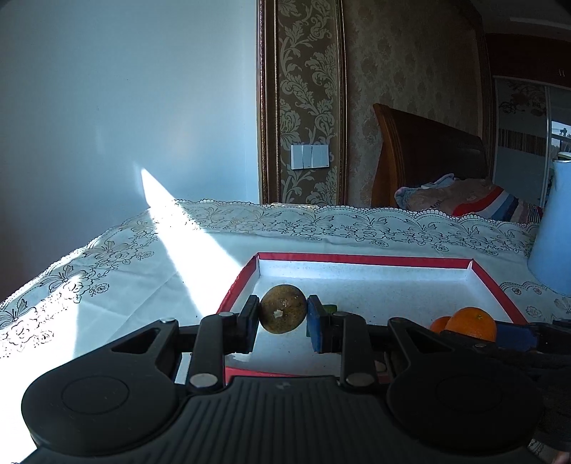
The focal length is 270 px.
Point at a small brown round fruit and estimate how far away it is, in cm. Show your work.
Position in the image: (284, 305)
Edge pixels: (283, 284), (283, 333)
Span in pixels = 333 - 284 = 49 px
True span ≈ 2.8 cm
Distance from the camera = focal length × true span / span in pixels = 270 × 2.8 / 49 = 15.4 cm
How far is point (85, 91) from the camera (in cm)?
55.9
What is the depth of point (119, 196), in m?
0.733
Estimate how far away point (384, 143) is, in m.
1.145
